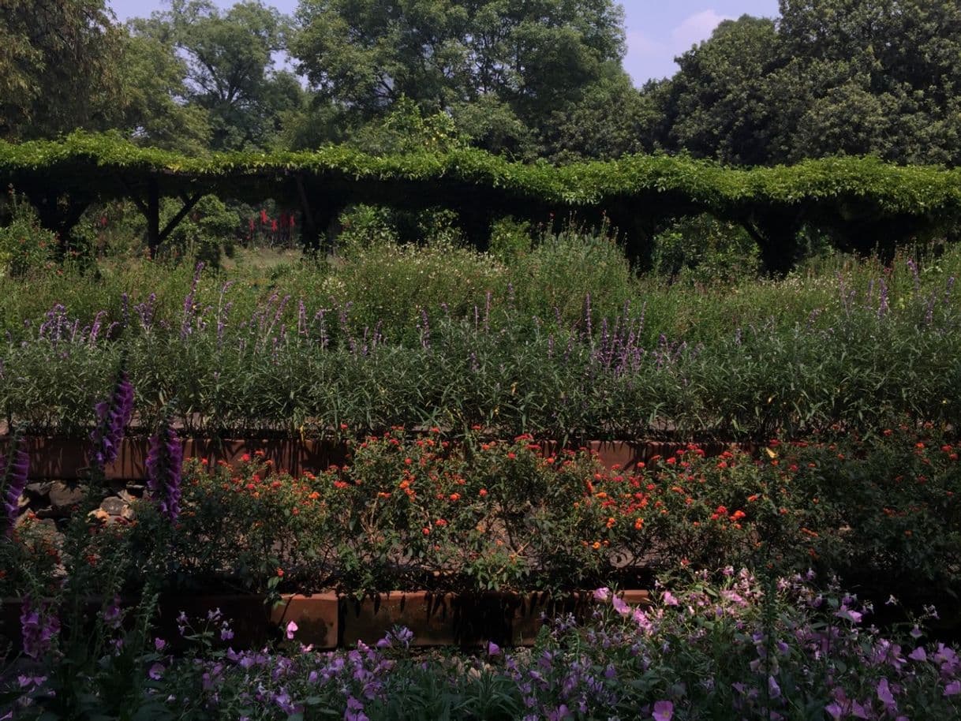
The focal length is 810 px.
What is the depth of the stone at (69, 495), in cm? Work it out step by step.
Opposite edges: (48, 494), (85, 494)
Actual size ≈ 19.8 cm
Size in the image = 85 - 48 = 37 px
Depth = focal length × actual size / size in the image = 810 × 19.8 / 37 = 433.5 cm
